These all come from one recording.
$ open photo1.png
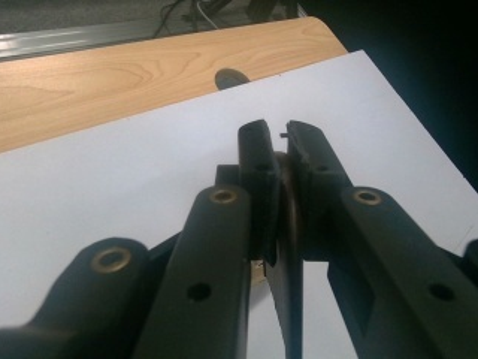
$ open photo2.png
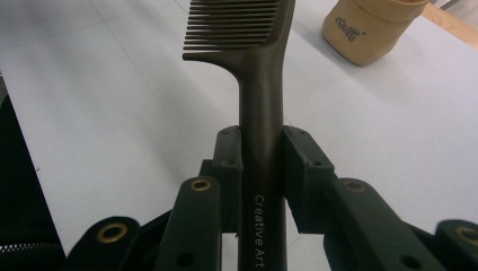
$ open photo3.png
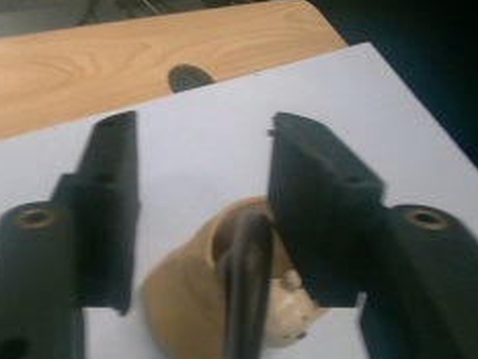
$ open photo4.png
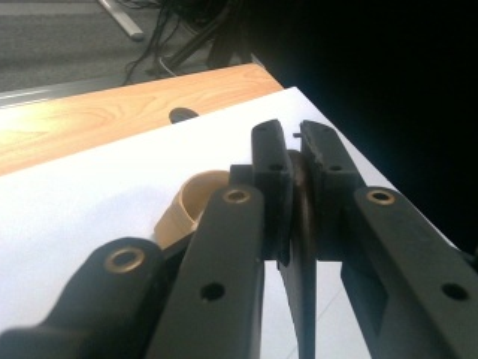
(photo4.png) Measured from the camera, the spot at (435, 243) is 60 mm away.
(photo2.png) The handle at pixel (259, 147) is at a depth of 89 mm.
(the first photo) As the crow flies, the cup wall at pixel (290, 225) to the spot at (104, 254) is 47 mm.
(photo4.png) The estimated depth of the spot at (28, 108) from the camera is 393 mm.
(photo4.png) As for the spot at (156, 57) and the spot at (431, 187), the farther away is the spot at (156, 57).
